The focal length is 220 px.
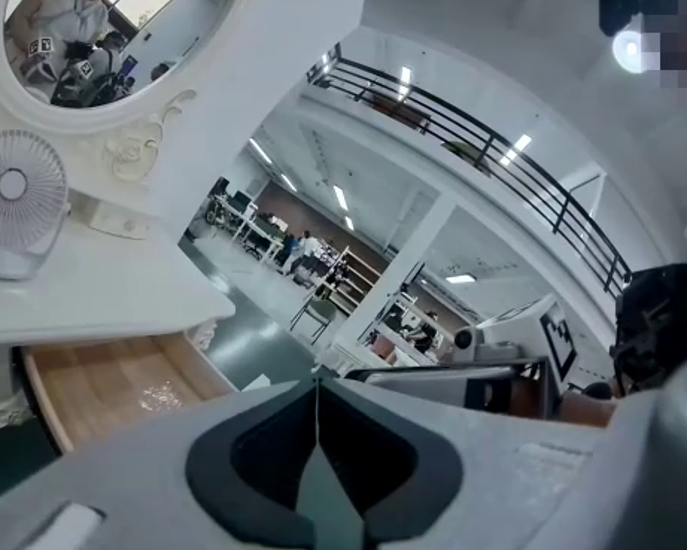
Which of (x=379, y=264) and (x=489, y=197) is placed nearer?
(x=489, y=197)

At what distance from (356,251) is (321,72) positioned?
137.68 inches

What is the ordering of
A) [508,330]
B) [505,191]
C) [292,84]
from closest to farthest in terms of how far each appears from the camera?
[508,330], [292,84], [505,191]

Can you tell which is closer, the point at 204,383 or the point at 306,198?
the point at 204,383

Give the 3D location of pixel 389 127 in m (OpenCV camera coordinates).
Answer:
(0.624, -1.890, 2.579)

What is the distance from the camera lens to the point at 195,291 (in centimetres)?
49.1

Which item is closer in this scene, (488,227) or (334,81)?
(488,227)

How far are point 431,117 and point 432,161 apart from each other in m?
0.89

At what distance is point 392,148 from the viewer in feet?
8.71

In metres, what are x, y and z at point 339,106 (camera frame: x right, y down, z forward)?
(-0.020, -2.297, 2.643)

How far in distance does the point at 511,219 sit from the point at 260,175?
506.2cm

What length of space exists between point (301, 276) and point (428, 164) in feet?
11.23

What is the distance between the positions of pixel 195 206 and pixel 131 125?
424 millimetres

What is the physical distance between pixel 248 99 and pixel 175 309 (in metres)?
0.72

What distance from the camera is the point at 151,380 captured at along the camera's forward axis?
0.33 meters

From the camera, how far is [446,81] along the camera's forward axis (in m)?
2.47

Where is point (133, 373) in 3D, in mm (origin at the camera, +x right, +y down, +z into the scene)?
(-398, 194, 307)

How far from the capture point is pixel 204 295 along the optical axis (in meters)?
0.51

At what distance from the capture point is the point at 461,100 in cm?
258.4

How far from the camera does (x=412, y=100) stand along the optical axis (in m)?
2.77

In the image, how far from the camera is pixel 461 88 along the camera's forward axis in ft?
8.01

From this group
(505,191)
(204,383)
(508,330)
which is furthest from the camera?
(505,191)

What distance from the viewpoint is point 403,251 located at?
2.44 m
